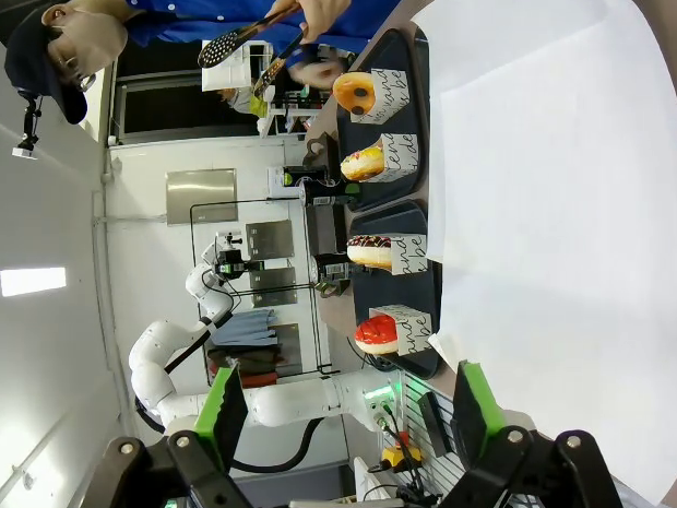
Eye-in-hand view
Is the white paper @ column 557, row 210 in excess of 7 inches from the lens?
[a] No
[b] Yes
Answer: b
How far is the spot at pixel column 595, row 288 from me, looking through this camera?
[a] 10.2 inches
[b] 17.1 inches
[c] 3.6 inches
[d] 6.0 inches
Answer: a
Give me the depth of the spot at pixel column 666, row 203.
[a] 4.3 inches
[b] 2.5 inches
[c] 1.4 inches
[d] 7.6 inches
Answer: d
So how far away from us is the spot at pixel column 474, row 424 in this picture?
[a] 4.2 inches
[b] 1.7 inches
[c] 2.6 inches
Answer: a
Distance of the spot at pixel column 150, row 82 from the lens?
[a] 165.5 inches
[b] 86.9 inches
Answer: a
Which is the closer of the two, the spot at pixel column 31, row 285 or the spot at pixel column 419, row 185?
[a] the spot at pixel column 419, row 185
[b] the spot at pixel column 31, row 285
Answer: a
